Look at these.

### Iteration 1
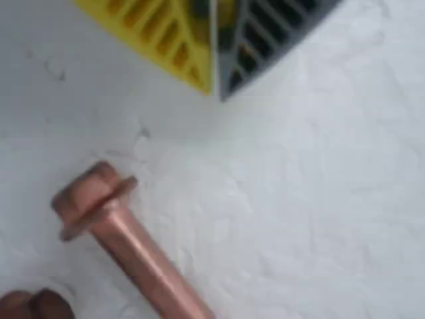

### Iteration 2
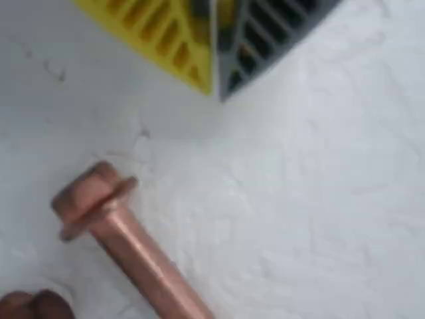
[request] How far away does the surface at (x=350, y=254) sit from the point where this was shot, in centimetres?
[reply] 14.4 cm
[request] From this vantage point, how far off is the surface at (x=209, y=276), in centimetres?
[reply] 14.5 cm
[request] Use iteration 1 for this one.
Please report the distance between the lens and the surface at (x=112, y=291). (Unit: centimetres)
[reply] 14.4 cm
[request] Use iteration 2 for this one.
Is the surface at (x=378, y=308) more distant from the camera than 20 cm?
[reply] No
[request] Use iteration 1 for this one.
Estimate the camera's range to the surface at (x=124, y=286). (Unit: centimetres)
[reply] 14.5 cm
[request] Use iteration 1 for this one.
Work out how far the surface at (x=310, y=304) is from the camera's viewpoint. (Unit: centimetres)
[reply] 14.0 cm
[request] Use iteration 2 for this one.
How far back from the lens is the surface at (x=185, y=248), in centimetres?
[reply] 14.8 cm
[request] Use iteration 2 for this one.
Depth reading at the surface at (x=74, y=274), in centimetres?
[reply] 14.8 cm
